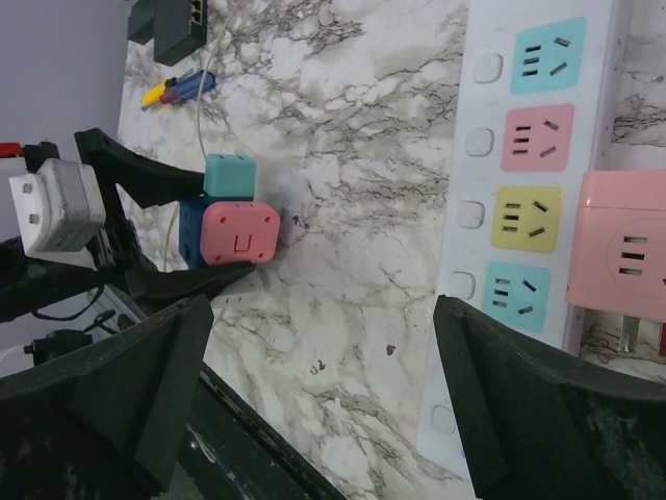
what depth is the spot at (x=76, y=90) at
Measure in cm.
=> Around 70.6 cm
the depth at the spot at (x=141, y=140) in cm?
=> Around 64.8 cm
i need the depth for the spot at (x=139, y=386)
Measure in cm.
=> Around 9.8 cm
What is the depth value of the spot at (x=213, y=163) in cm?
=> Around 34.5 cm
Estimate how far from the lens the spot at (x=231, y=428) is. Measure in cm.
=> Around 46.3 cm
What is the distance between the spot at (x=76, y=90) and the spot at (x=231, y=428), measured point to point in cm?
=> Around 63.9 cm
